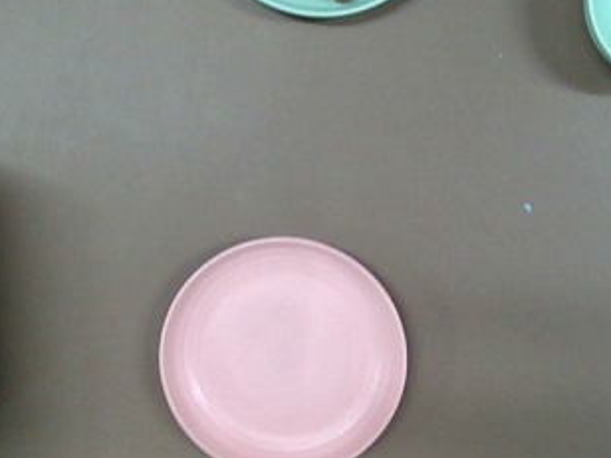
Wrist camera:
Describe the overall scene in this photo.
Several round pieces of dishware rest on a plain brownish-grey surface, seen from above. One is fully pink and sits near the bottom, while green ones are cut off by the top and right edges. Most of the surface between them is bare, apart from a tiny pale speck.
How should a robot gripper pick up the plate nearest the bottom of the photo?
Gently, by pinching its raised rim
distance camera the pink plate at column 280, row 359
roughly 634 mm
